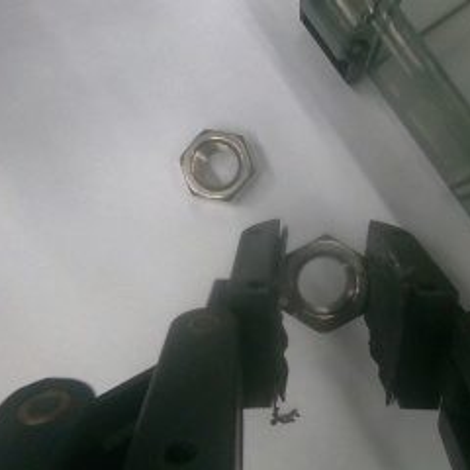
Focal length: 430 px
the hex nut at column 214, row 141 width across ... 2 centimetres
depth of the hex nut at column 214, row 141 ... 13 centimetres
